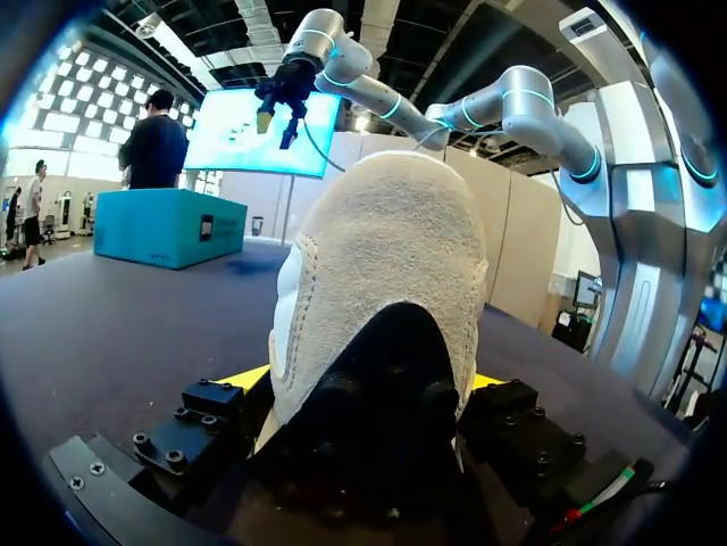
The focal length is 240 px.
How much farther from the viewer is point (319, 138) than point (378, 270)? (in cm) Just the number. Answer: 129.8
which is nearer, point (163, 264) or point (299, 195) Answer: point (163, 264)
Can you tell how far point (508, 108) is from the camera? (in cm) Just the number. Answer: 32.7
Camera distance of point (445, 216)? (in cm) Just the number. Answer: 7.1
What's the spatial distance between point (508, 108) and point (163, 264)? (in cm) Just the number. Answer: 72.3
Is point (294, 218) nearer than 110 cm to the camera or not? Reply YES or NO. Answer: NO.
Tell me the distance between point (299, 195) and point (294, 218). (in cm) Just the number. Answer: 23.6
